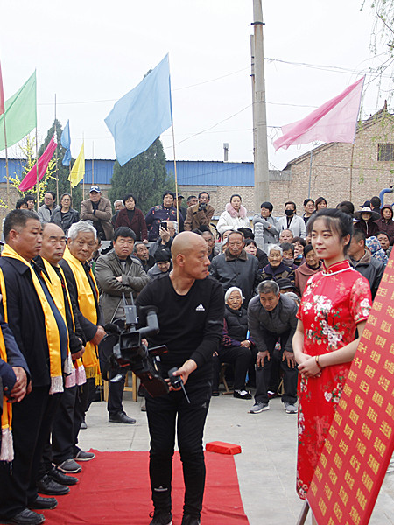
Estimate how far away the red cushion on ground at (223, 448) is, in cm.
514.5
